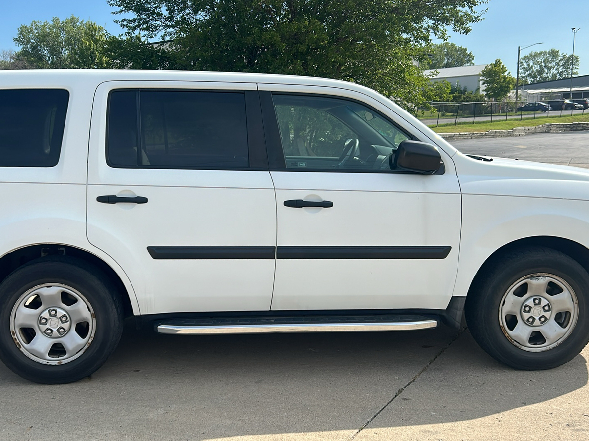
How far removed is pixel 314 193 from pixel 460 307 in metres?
1.21

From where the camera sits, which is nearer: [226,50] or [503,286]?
[503,286]

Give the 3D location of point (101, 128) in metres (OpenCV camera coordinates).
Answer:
(-1.18, -0.56, 3.70)

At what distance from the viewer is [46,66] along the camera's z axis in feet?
243

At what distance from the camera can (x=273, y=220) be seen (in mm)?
3737

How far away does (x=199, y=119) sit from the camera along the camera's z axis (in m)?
3.83

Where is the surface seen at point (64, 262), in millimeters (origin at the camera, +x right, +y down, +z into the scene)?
(-1394, 257, 3662)

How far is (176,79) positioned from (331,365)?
2.15 metres

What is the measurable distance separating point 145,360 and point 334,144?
1968 millimetres

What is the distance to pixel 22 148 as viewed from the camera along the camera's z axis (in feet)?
12.0

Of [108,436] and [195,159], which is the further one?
[195,159]

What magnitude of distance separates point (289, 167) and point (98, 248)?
1.26 metres

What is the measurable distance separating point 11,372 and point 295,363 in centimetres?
190

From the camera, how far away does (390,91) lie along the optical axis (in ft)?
49.7

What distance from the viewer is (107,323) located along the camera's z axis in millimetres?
3713

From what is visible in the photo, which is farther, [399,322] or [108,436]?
[399,322]

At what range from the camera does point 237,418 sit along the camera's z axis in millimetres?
3383

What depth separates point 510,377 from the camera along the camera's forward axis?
404 centimetres

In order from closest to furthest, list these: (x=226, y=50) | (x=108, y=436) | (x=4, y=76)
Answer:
1. (x=108, y=436)
2. (x=4, y=76)
3. (x=226, y=50)

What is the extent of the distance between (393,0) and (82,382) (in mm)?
12332

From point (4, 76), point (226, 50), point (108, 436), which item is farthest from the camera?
point (226, 50)

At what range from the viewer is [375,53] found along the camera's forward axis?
47.2ft

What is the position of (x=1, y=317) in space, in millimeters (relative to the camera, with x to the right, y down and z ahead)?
(-1761, 583, 3614)
